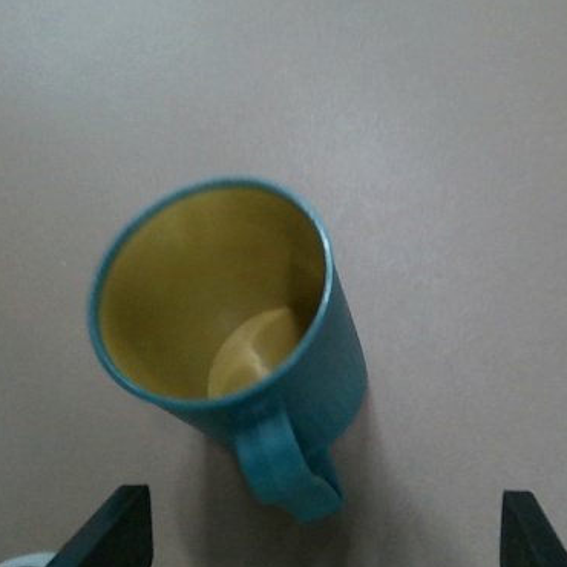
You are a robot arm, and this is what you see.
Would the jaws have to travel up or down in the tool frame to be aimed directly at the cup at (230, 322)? up
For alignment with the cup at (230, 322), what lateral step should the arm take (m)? 0.051 metres left
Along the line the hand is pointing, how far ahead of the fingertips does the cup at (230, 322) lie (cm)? 11.1 centimetres
